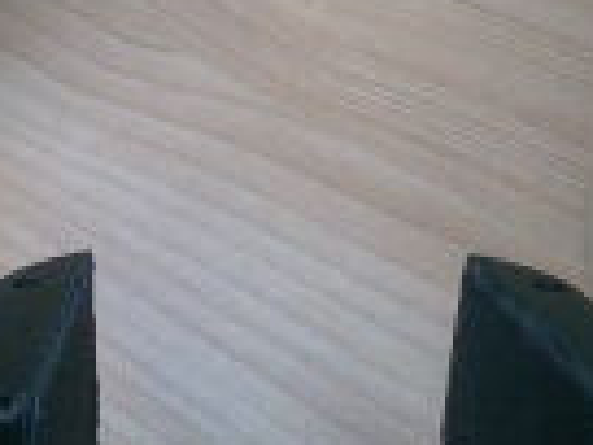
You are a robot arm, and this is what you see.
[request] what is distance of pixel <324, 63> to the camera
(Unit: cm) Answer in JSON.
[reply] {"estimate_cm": 21.6}
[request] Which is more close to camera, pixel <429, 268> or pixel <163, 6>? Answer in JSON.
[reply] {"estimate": "pixel <429, 268>"}
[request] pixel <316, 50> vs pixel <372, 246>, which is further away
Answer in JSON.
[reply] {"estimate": "pixel <316, 50>"}
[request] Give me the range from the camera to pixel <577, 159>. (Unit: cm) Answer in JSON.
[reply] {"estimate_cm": 20.1}
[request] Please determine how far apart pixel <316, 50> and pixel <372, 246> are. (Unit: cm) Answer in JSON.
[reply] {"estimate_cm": 5.6}
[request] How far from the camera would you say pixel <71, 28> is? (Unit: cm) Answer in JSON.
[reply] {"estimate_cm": 22.2}
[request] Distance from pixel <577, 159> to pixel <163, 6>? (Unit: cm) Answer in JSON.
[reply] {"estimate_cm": 10.0}
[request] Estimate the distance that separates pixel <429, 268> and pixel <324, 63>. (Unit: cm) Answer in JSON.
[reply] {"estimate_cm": 5.9}
